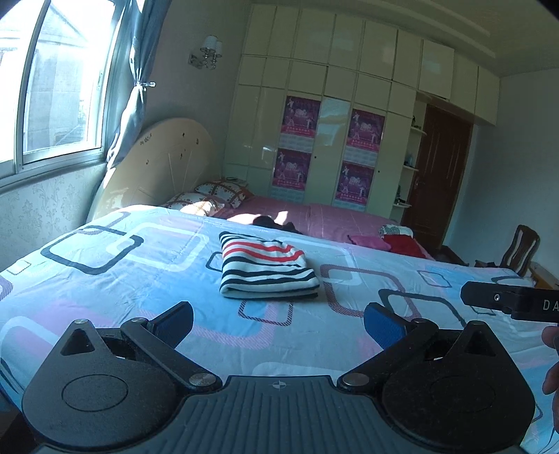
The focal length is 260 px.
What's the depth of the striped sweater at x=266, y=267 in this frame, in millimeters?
The range from the camera to the striped sweater at x=266, y=267 is 608 millimeters.
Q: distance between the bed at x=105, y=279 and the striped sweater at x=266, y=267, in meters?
The straight-line distance between the bed at x=105, y=279 and the striped sweater at x=266, y=267 is 0.378 meters.
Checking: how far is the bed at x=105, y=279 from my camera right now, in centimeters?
Relative to the camera, the bed at x=105, y=279 sits at a depth of 49.0 centimeters.
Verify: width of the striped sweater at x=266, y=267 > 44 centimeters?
nope
